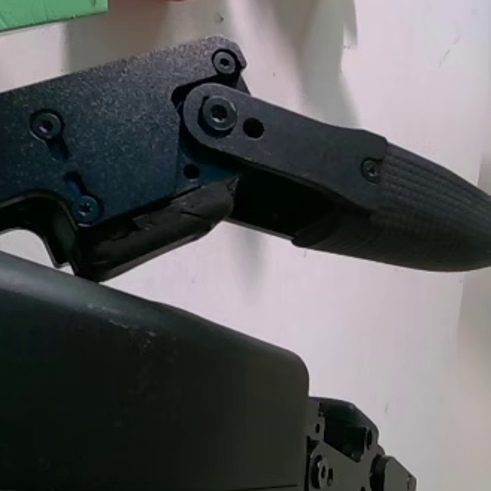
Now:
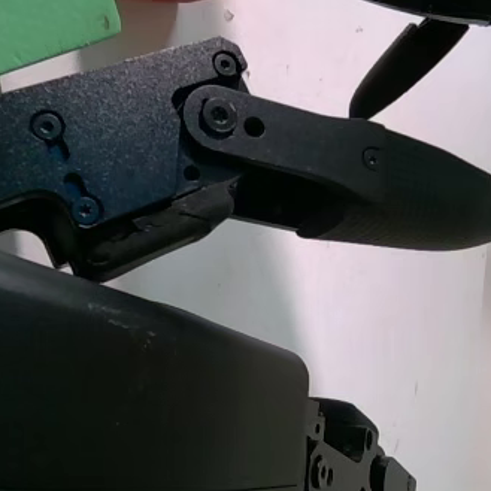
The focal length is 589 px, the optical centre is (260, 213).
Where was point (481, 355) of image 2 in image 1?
[454, 379]
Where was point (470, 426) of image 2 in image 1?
[441, 449]
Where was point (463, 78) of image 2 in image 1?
[448, 103]
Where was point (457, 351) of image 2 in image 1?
[430, 372]
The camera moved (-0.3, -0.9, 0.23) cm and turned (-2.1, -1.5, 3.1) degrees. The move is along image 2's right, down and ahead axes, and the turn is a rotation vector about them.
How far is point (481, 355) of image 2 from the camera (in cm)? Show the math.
Same point in image 1: (454, 379)
Lens distortion: small
Without the rotation = (454, 379) rotated by (2.1, 1.5, -3.1) degrees = (477, 346)
Disparity in y = 346 - 355 = -9 px, too small to triangulate
Estimated depth: about 60.5 cm
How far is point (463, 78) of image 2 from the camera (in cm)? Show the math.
Same point in image 1: (448, 103)
Lens distortion: small
Without the rotation = (448, 103) rotated by (2.1, 1.5, -3.1) degrees = (460, 69)
Disparity in y = 69 - 78 = -9 px, too small to triangulate
Estimated depth: about 56.4 cm
